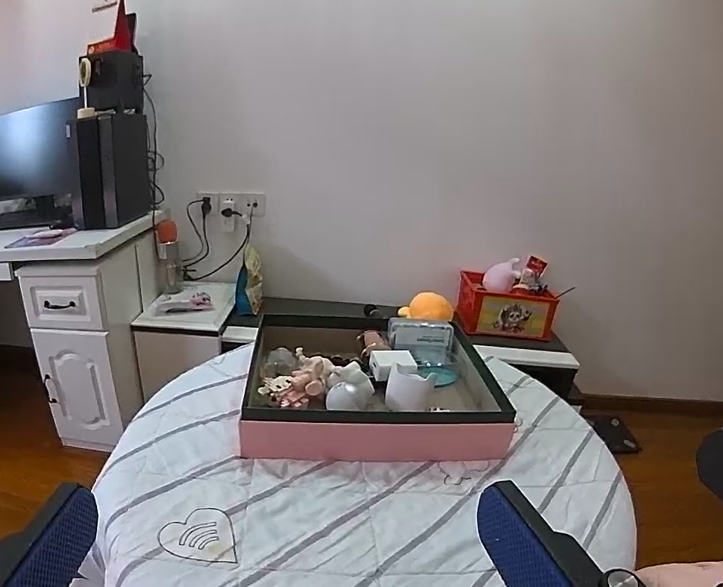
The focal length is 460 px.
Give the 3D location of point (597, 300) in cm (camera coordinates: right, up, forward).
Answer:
(100.0, 0.1, 176.1)

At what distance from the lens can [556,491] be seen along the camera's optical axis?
41.2 centimetres

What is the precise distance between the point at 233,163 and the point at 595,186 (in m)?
1.374

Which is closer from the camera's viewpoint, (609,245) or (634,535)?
(634,535)

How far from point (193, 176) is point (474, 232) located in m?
1.040

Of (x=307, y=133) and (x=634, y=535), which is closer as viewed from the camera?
(x=634, y=535)

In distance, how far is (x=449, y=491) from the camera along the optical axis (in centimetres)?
40.9

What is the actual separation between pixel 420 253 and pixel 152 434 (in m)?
1.360

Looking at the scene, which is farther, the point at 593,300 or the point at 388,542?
the point at 593,300

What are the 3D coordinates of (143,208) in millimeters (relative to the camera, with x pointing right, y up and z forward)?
(-739, 314, 1448)

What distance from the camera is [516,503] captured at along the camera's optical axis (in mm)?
95

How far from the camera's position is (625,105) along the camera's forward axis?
151.6 centimetres

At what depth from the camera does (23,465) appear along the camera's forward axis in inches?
45.99

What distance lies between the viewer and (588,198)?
163.3 cm

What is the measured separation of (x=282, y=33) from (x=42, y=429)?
170.3 cm

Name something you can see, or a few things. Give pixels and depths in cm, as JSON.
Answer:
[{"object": "white desk", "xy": [55, 279], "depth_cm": 109.7}, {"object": "pink-sided tray", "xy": [376, 442], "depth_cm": 43.5}, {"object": "white cup", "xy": [406, 388], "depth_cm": 51.0}, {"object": "grey box", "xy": [420, 332], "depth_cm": 62.5}, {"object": "striped white quilt", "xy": [354, 577], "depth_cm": 30.2}]

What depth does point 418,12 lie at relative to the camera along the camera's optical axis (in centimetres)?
141.3

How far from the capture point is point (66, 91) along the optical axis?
4.629 ft
